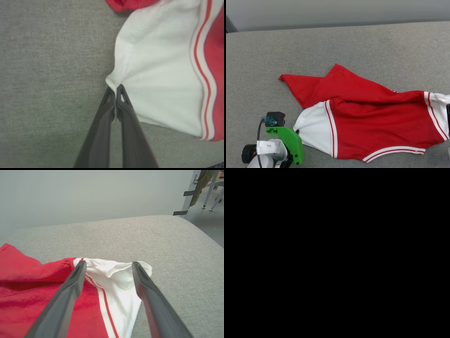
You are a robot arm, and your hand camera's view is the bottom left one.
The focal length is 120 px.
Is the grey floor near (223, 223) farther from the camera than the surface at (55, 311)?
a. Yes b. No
a. Yes
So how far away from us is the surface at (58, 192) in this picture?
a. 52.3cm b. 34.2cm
a. 52.3cm
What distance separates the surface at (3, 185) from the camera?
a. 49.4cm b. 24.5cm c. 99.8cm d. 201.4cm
a. 49.4cm
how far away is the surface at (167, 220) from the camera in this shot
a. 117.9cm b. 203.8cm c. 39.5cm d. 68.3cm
c. 39.5cm
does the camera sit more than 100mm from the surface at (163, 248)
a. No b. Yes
b. Yes
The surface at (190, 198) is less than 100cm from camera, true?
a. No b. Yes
b. Yes
